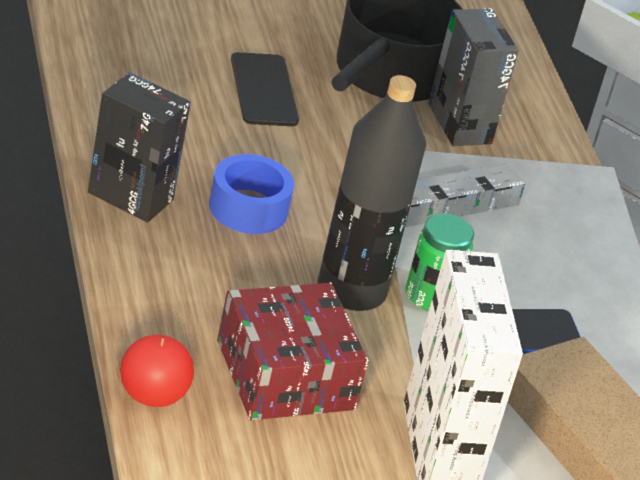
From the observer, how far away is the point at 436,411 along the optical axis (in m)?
2.405

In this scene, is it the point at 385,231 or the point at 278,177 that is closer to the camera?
the point at 385,231

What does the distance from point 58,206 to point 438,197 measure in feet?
3.482

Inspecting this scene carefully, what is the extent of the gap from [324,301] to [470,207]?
0.373 metres

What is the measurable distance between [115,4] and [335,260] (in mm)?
654

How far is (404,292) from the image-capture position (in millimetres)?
2720

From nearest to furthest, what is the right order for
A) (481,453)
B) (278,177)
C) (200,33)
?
(481,453), (278,177), (200,33)

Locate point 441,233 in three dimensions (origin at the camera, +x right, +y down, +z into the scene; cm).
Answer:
(14.6, -0.8, 264.4)

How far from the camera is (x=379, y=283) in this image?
2662mm

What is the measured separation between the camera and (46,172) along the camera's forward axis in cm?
376.6

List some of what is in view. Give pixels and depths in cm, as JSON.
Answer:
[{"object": "bottle", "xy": [374, 199], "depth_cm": 257.2}]

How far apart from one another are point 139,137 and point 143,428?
0.399m

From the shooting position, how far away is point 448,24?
311.0cm

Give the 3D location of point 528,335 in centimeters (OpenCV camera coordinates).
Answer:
(25.5, 11.7, 268.6)

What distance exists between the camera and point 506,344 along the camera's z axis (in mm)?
2311

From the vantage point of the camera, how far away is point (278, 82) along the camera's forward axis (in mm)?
3010

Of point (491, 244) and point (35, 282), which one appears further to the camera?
point (35, 282)

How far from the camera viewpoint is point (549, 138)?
9.967 feet
